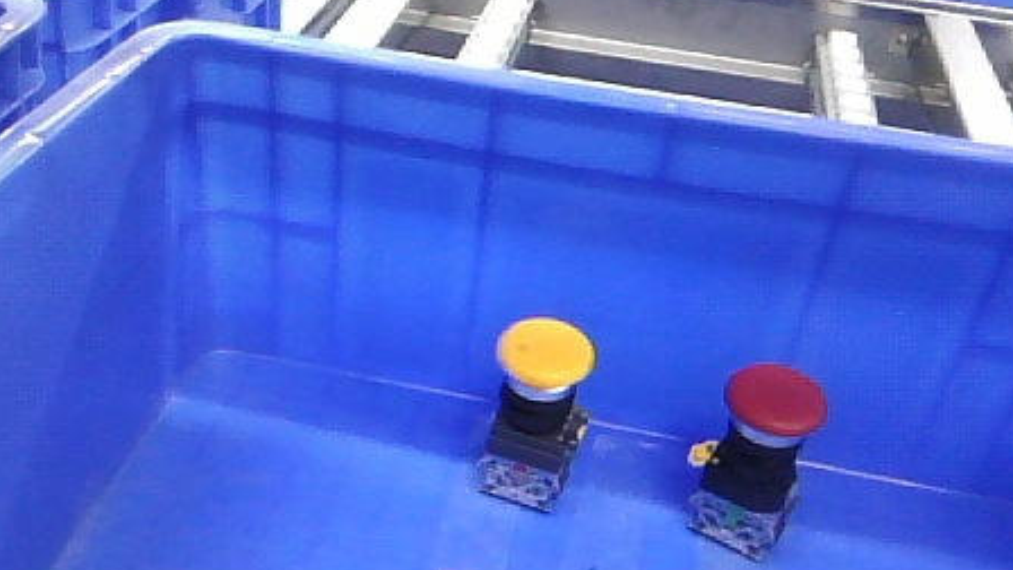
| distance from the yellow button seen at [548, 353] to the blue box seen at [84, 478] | 18.5 cm. |
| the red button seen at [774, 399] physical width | 3.7 cm. |
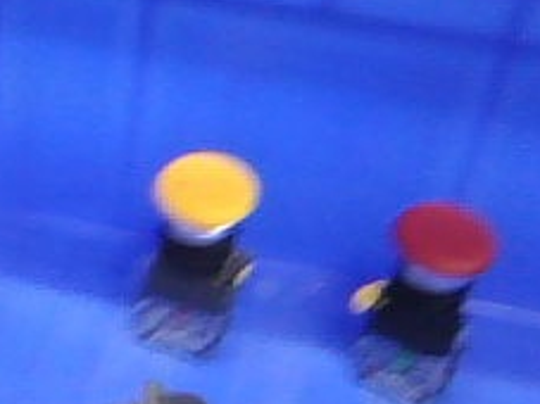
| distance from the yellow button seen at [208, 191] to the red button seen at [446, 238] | 8.6 cm. |
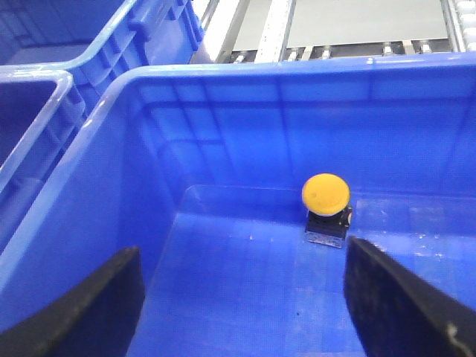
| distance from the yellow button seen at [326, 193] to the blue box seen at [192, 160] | 15.4 cm. |
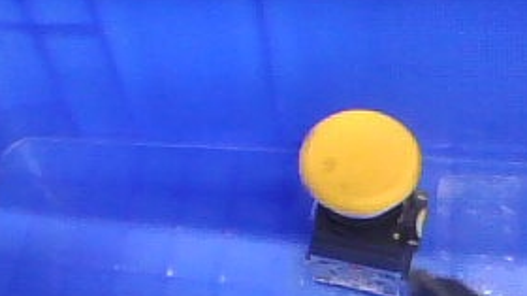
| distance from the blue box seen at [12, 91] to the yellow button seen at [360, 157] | 16.2 cm. |
